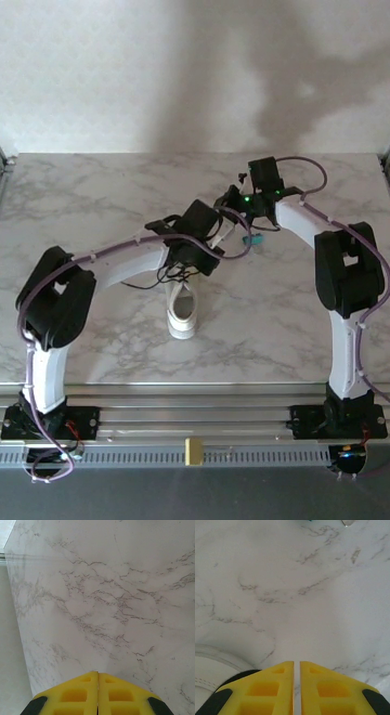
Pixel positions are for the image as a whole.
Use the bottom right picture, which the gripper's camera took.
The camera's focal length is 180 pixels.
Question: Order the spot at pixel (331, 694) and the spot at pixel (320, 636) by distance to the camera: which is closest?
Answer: spot at pixel (331, 694)

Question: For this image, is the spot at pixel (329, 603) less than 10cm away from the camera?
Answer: no

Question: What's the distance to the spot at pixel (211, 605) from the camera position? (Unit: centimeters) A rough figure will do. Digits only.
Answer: 16

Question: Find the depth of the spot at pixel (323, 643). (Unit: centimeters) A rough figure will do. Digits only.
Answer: 16

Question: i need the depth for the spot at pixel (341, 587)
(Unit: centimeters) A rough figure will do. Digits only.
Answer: 16

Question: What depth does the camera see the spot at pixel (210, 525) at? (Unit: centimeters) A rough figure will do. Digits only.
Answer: 16

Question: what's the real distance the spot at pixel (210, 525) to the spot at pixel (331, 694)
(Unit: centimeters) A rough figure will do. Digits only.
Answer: 17

